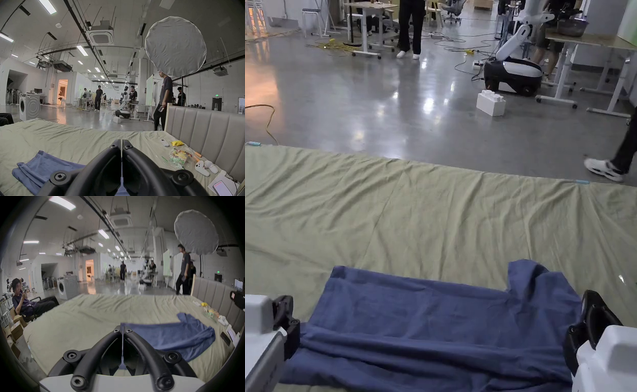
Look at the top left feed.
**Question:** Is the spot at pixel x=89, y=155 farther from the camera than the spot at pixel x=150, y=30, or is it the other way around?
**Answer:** the spot at pixel x=150, y=30

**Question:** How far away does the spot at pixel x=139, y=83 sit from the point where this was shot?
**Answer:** about 6030 millimeters

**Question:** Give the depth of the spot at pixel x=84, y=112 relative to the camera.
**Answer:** about 4716 millimeters

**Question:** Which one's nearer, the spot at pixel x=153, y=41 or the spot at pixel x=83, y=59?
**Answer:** the spot at pixel x=153, y=41

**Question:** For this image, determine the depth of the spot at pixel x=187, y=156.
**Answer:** about 374 millimeters

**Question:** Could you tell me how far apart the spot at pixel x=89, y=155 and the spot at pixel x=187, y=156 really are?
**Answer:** about 636 millimeters

